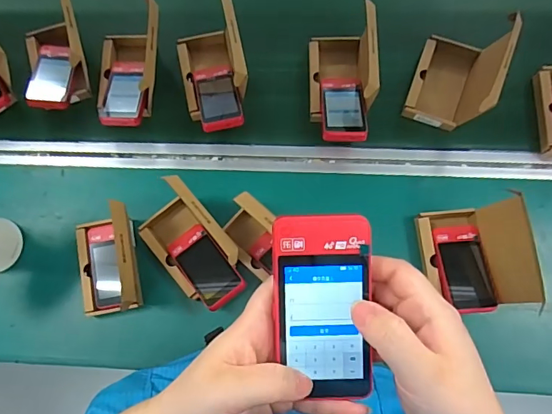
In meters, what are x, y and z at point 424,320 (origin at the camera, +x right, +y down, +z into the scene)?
(0.090, 0.069, 0.281)

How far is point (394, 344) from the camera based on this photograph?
0.258 m

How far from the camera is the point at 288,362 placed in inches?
11.47

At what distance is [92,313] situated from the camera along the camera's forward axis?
626mm

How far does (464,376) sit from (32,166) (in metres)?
0.688

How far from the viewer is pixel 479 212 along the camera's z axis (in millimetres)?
665

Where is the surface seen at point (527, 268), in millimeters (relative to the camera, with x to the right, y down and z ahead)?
(307, 76, 577)

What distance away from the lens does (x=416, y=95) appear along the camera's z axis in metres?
0.742

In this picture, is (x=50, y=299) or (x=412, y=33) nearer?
(x=50, y=299)

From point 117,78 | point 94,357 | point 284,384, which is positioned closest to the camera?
point 284,384

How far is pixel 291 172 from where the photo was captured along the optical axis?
0.722 m

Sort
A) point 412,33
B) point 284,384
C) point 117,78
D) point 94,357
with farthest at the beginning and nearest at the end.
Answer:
point 412,33
point 117,78
point 94,357
point 284,384

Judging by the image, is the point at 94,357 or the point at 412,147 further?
the point at 412,147

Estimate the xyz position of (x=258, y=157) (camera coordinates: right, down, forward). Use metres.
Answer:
(-0.030, -0.080, 0.728)

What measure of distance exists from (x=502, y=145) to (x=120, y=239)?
60.9cm

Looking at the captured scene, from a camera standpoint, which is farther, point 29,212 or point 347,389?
point 29,212

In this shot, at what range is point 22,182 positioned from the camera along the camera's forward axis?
69.8cm

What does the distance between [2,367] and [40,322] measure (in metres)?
0.963

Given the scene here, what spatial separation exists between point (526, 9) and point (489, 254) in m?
0.551

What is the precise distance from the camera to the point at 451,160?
746mm

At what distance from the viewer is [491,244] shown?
0.643 m

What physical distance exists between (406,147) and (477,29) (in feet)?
1.196

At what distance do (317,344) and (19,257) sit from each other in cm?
56.1
